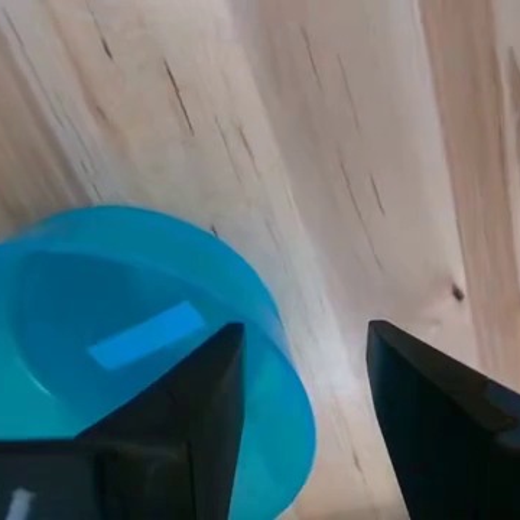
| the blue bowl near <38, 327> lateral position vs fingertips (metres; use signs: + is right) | -0.092 |
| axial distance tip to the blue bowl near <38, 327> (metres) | 0.050 |
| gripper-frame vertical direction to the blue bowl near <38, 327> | down |
